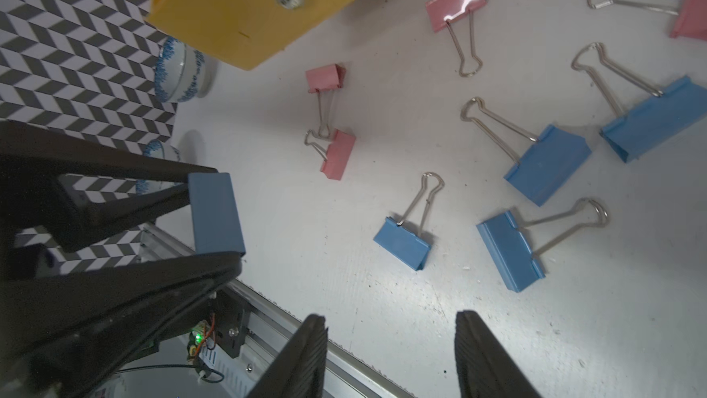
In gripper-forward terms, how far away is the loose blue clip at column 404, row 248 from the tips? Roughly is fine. 5 in.
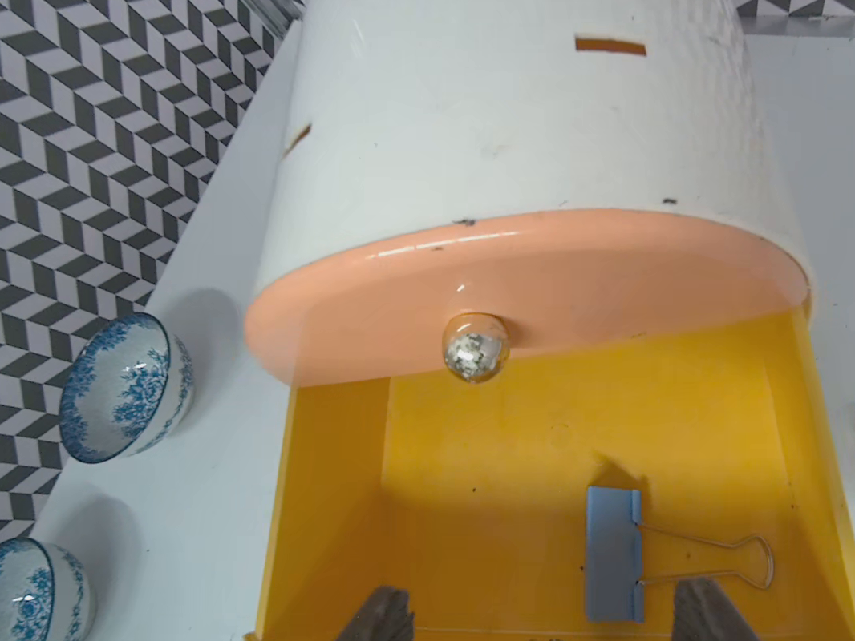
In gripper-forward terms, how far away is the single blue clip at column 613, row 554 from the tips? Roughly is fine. 4 in.
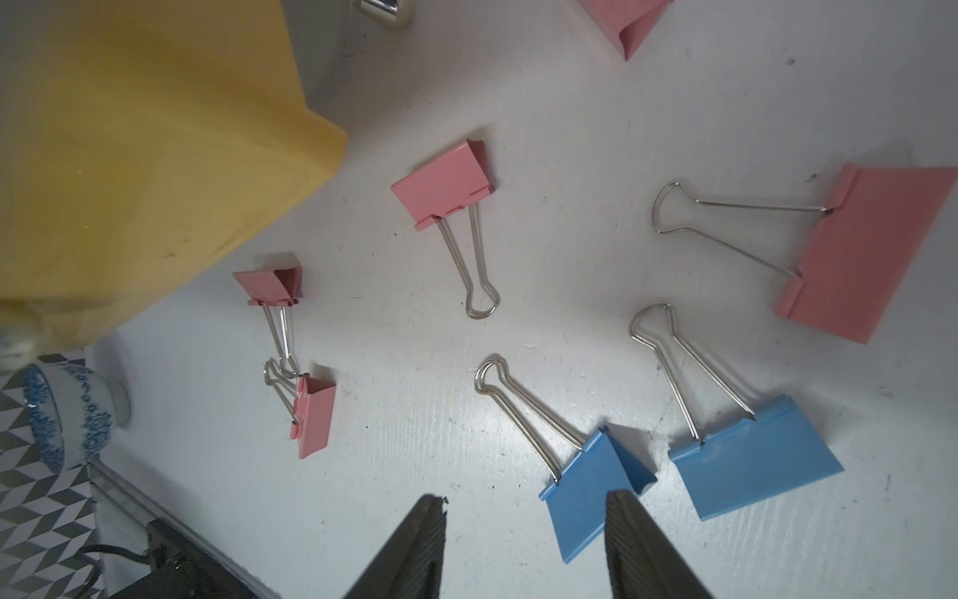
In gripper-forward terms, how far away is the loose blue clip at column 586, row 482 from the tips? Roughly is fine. 2 in.
